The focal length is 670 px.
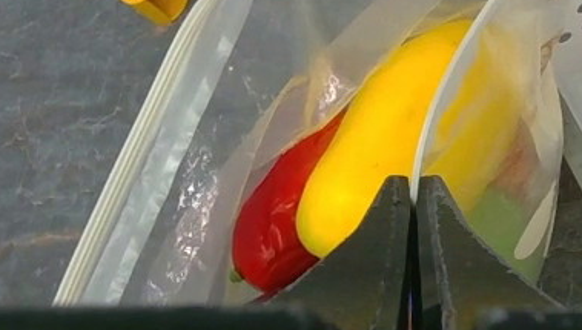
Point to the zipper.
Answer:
(177, 74)

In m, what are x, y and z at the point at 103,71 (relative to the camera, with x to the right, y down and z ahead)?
(-0.145, -0.076, 0.562)

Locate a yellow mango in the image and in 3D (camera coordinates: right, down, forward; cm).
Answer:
(389, 126), at (3.1, -1.2, 20.9)

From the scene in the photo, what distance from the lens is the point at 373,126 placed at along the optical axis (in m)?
0.209

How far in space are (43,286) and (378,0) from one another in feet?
1.276

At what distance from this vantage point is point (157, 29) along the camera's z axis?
21.53 inches

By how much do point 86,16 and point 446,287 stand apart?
0.572 metres

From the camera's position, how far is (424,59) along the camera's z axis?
208 mm

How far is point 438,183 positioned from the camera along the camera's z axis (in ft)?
0.434

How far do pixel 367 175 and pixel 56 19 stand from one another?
49.4cm

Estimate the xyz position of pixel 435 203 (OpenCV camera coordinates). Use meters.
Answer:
(0.027, 0.007, 0.121)

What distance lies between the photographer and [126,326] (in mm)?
37

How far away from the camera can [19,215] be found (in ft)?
1.798

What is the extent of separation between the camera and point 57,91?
583mm

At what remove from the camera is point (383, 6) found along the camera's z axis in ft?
0.646

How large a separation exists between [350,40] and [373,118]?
0.026m
